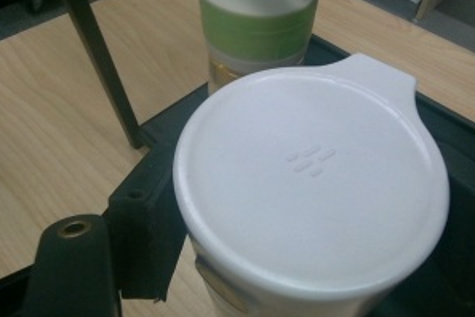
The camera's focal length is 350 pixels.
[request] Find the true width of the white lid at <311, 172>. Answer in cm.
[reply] 5.9
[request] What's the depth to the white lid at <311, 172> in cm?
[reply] 7.8
